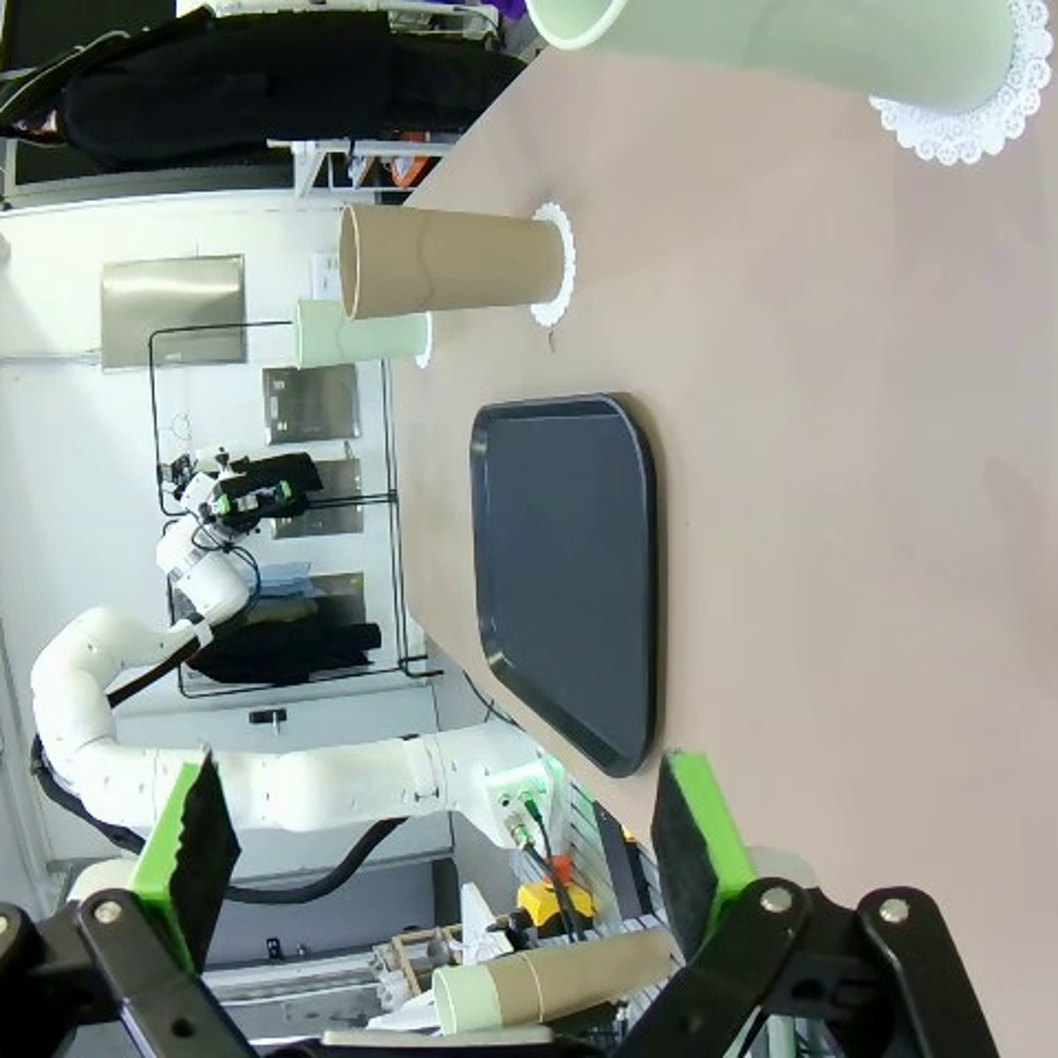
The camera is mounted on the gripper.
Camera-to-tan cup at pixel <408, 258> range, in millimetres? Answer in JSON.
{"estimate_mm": 530}

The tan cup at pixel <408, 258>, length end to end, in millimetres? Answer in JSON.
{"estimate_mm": 166}

